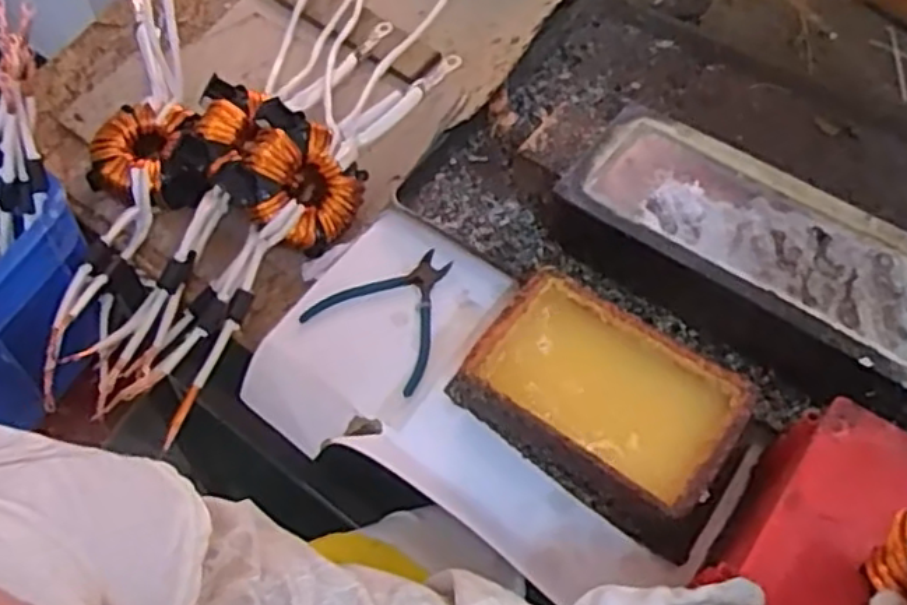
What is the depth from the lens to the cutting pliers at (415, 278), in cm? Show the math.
Edge pixels: (303, 311), (416, 390)
True span parallel to the image plane ≈ 12.7 cm
Apparent span = √((416 - 303)² + (390 - 311)²) = 138 px
Focal length ≈ 830 px
Depth = focal length × true span / apparent span = 830 × 12.7 / 138 = 76.4 cm
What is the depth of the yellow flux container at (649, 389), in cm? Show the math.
Edge pixels: (484, 332), (720, 469)
True span parallel to the image plane ≈ 22.3 cm
Apparent span = √((720 - 484)² + (469 - 332)²) = 273 px
Depth = focal length × true span / apparent span = 830 × 22.3 / 273 = 67.8 cm
